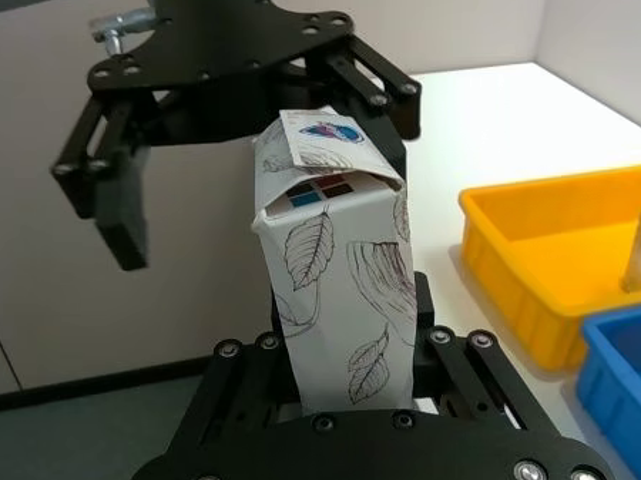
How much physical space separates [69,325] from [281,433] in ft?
3.936

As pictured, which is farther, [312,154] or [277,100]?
[277,100]

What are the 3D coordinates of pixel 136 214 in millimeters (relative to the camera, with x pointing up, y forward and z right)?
(8, 172, -56)

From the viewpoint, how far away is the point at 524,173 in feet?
2.334

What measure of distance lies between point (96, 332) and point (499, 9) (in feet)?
3.368

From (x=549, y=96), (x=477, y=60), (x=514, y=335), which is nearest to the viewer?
(x=514, y=335)

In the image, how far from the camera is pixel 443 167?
732 millimetres

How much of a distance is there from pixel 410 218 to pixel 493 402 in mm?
514

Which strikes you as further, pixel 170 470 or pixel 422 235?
pixel 422 235

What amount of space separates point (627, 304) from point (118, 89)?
0.386 metres

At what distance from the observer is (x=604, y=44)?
83.3 cm

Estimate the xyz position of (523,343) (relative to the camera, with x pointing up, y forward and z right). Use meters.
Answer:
(-0.090, 0.481, 0.176)

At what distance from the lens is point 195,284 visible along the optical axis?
118.2cm

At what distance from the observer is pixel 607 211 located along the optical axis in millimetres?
600

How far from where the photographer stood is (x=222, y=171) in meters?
1.035

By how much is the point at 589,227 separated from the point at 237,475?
0.589 metres

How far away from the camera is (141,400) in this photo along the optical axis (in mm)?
1258

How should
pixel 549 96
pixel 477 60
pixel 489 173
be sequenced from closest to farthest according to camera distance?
pixel 489 173
pixel 549 96
pixel 477 60

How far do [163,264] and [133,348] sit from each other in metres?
0.250

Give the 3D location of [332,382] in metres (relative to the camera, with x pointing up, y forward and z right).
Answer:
(-0.035, 0.138, 0.003)

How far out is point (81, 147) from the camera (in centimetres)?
17.5

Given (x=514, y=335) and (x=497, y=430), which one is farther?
(x=514, y=335)

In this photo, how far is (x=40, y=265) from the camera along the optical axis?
1089 millimetres
